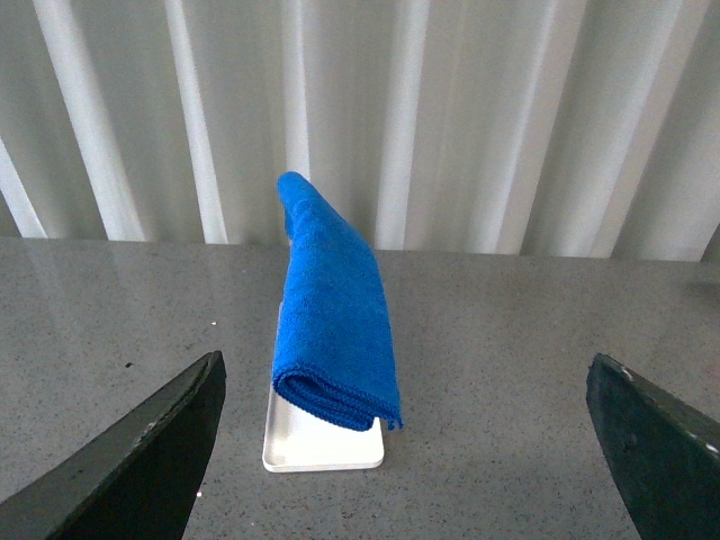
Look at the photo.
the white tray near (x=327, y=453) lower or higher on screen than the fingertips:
lower
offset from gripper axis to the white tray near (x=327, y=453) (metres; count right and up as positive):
[-0.037, -0.262]
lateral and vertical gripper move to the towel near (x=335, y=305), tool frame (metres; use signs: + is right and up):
[-0.026, -0.108]
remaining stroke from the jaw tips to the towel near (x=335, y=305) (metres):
0.191
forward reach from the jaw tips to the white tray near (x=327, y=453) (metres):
0.187
